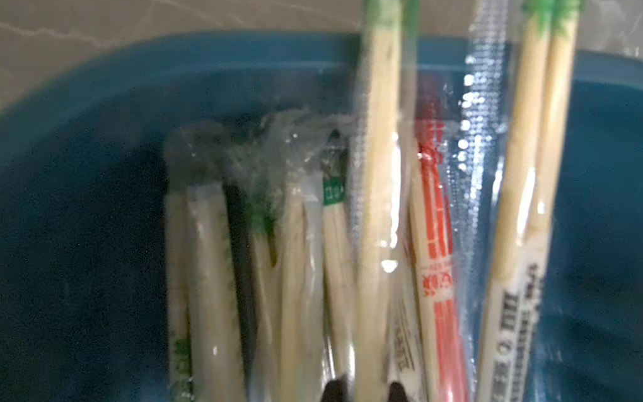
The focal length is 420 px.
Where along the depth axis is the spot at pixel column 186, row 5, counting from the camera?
about 12.0 centimetres
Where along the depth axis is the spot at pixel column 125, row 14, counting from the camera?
about 11.8 centimetres
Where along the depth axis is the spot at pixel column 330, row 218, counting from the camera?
about 10.1 centimetres
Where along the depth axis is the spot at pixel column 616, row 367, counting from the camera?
about 12.0 centimetres
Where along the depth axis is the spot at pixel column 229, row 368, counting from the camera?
about 11.1 centimetres
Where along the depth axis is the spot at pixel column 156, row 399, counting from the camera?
about 12.1 centimetres
